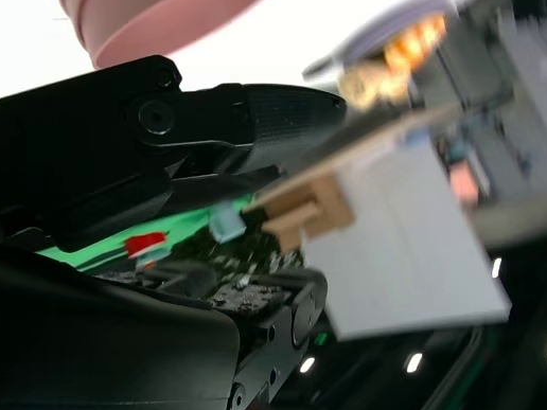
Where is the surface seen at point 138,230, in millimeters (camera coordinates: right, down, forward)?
(-327, 62, 993)

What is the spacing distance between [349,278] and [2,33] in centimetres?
245.7

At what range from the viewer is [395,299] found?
2.450m

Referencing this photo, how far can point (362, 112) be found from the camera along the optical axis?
210.7 cm

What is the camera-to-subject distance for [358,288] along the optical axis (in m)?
2.573

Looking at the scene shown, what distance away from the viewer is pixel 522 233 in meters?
4.165

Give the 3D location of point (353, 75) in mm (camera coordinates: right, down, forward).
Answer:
(127, -206, 678)

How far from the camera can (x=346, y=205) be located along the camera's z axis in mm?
2441

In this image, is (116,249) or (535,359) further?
(535,359)

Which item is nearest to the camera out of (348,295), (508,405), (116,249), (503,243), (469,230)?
(116,249)

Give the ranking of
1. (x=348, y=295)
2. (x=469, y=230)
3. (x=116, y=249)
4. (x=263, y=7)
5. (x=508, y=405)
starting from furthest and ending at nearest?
(x=508, y=405)
(x=348, y=295)
(x=469, y=230)
(x=116, y=249)
(x=263, y=7)

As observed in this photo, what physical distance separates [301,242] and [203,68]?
2155 mm

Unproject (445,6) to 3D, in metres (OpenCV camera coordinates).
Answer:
(0.257, -0.297, 0.641)

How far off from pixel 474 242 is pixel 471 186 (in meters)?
0.548

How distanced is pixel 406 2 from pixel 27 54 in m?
0.516

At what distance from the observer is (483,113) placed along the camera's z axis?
2201mm

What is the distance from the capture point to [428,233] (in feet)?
7.414

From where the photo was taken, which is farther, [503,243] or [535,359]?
[503,243]

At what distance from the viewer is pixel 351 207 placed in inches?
97.58

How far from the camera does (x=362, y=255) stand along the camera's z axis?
2.513 metres

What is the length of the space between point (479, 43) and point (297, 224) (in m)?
1.385

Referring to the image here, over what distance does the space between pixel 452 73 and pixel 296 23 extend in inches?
69.08

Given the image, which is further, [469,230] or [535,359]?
[535,359]
